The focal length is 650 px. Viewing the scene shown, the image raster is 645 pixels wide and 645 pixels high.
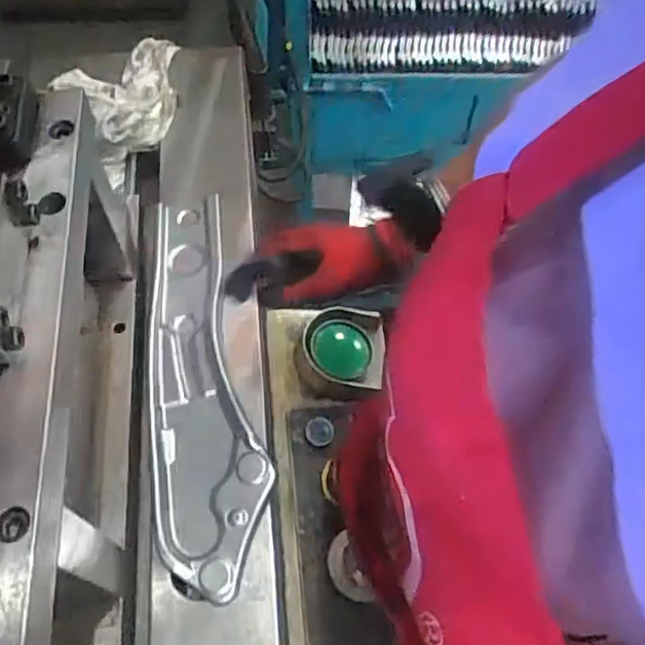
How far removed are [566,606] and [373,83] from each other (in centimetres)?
94.5

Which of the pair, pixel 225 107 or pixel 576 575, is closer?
pixel 576 575

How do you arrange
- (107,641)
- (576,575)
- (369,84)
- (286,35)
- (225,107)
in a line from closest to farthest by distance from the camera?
(576,575)
(107,641)
(225,107)
(369,84)
(286,35)

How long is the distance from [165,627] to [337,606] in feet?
0.49

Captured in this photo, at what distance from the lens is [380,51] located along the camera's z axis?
1219mm

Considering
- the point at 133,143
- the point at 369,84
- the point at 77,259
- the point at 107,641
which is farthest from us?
the point at 369,84

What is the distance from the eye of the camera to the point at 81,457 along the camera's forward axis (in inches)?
23.54

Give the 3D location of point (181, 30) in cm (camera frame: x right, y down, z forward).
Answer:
(-55.3, -114.4, 255.4)

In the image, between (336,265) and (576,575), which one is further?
(336,265)

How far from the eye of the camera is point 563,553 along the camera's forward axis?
9.86 inches

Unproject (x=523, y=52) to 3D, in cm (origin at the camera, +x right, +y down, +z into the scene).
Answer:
(36.4, -48.9, 118.3)

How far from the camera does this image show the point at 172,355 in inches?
26.81

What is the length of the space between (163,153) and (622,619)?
778mm

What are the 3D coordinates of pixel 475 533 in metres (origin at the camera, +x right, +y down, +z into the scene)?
(0.064, 0.089, 0.275)

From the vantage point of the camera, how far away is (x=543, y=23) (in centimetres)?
112.3

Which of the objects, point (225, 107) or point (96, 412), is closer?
point (96, 412)

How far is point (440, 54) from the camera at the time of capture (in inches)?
47.66

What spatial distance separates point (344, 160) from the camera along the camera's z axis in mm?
1105

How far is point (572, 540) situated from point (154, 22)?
2.64 meters

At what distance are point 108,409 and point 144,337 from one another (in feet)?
0.30

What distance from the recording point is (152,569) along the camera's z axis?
57.2 centimetres

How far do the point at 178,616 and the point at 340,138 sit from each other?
2.539 ft

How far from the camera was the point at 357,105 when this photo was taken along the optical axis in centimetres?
105.7
